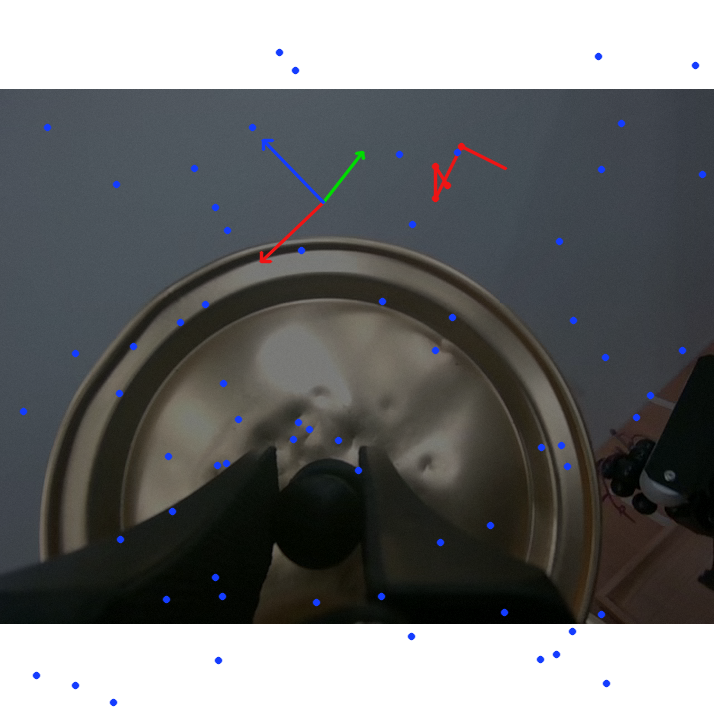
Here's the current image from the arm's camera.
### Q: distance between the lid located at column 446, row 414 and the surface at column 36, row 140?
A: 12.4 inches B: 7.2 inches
A

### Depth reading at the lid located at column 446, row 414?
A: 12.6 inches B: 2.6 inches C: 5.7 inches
C

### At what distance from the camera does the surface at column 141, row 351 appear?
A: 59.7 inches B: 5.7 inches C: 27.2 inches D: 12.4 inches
B

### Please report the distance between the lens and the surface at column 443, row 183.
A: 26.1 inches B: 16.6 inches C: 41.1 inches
B

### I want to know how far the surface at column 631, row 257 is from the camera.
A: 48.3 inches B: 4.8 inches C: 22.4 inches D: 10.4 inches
C

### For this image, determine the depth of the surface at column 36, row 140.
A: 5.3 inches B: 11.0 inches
B

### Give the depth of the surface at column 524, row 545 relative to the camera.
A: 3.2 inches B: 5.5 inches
B

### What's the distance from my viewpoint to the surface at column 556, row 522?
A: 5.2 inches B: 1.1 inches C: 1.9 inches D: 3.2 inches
A

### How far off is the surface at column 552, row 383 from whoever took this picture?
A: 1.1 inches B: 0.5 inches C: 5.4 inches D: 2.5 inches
C

